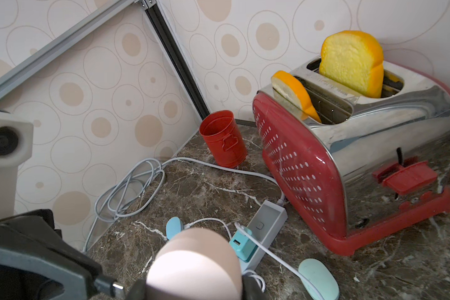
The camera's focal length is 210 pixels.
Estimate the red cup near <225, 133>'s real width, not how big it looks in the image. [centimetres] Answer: ~8 cm.
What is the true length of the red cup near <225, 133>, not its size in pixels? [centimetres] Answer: ~15 cm.
